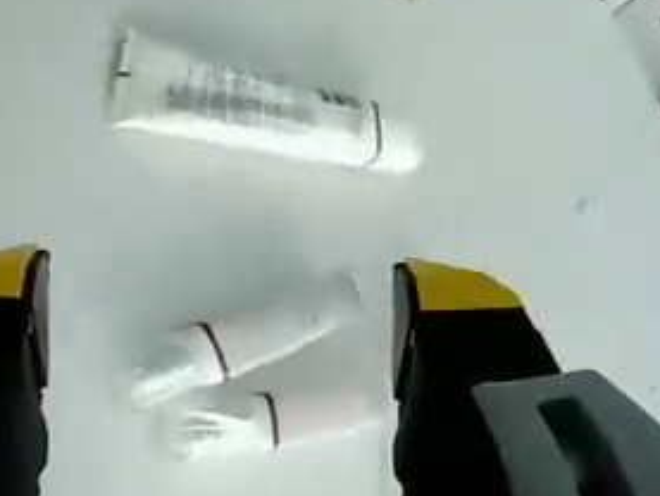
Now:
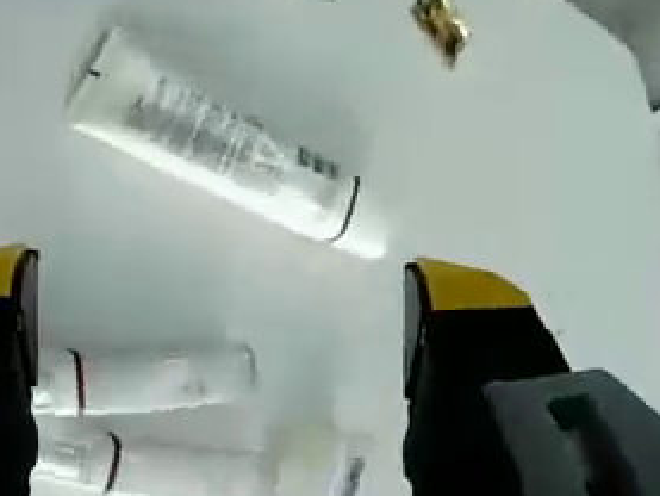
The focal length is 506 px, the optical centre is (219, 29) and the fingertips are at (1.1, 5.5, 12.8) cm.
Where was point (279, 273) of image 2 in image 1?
[339, 200]
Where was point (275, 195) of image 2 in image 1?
[313, 135]
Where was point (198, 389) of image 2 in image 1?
[314, 322]
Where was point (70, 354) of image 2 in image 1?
[196, 325]
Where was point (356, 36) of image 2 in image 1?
out of view
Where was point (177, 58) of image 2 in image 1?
[188, 42]
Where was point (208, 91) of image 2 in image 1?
[228, 63]
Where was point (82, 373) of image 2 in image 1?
[215, 338]
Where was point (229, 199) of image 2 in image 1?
[276, 150]
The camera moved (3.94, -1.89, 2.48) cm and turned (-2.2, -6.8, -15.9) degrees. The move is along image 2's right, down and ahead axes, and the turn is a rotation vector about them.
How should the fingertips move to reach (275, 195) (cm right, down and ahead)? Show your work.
Match in image 1: (313, 135)
Lens distortion: small
With the camera's turn undone = (313, 135) rotated by (2.2, 6.8, 15.9) degrees = (344, 148)
Shift in x = 344 − 275 = 69 px
Pixels from centre = 344 − 219 = 125 px
Depth = (focal length × move right − pixels from centre × move ahead) ÷ shift = (506 × 3.94 − 125 × 2.48) ÷ 69 = (1993.64 − 310) ÷ 69 = 1683.64 ÷ 69 = 24.4 cm
Right of the camera ≈ 2.8 cm
Down from the camera ≈ 8.3 cm
Offset = (right, down, depth) − fingertips = (2.8, 8.3, 24.4) − (1.1, 5.5, 12.8) = (1.7, 2.8, 11.6) cm
Would closing now pinch that exact spot? no
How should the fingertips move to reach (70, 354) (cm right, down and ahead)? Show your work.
Match in image 1: (196, 325)
Lens distortion: too large to triangulate
Depth ≈ 16.5 cm
Right of the camera ≈ -5.9 cm
Down from the camera ≈ 13.0 cm
Offset = (right, down, depth) − fingertips = (-5.9, 13.0, 16.5) − (1.1, 5.5, 12.8) = (-7.0, 7.5, 3.7) cm
Would closing now pinch that exact spot? no
